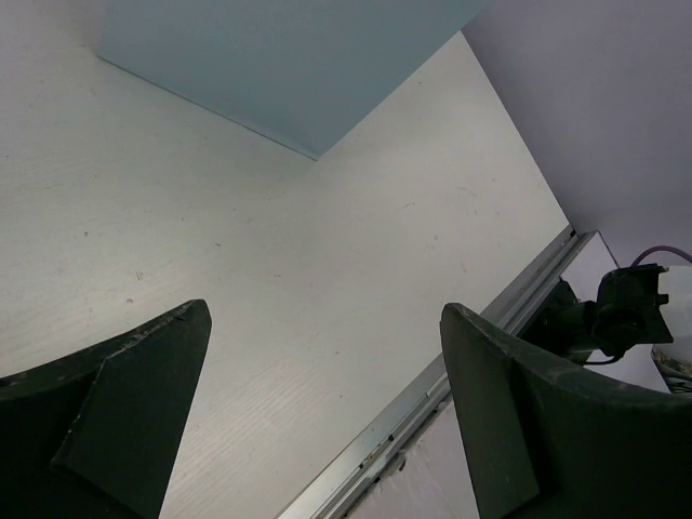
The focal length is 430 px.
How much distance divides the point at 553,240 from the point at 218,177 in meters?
0.54

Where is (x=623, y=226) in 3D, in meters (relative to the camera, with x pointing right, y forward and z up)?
(0.487, 0.717, 0.064)

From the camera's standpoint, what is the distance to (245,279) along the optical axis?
35.3cm

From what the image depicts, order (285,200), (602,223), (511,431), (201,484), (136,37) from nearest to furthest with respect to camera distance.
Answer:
(511,431)
(201,484)
(136,37)
(285,200)
(602,223)

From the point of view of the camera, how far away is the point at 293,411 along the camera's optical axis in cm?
34.1

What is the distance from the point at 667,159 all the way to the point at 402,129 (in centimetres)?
43.3

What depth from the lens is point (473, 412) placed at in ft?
0.37

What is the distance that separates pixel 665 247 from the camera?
0.69 metres

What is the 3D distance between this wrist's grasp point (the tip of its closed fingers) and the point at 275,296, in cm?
22.0

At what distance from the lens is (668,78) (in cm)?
60.1

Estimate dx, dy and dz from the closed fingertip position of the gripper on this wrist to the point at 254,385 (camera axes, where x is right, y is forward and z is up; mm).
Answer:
(-59, 180, -78)

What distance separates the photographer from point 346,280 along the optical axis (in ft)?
1.35

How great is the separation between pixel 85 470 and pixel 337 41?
1.010ft

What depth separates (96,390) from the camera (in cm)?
8.3

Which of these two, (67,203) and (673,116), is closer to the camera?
(67,203)

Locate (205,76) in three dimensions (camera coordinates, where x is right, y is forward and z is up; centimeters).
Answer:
(-10.8, 34.6, 15.4)

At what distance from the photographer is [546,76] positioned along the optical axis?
69.7 centimetres

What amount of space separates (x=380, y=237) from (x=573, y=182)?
478mm

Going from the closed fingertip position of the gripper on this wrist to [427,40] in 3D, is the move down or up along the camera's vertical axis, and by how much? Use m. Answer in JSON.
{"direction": "up", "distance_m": 0.177}

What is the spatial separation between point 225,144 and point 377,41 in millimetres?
160

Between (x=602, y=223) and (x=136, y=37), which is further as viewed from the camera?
(x=602, y=223)

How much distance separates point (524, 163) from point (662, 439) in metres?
0.72

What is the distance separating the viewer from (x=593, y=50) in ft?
2.11

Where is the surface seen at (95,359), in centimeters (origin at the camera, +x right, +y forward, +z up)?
(-5.2, 9.1, -2.1)

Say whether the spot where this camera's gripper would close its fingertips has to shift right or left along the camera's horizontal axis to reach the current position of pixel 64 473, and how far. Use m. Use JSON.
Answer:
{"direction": "left", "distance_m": 0.042}

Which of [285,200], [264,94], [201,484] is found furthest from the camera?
[285,200]
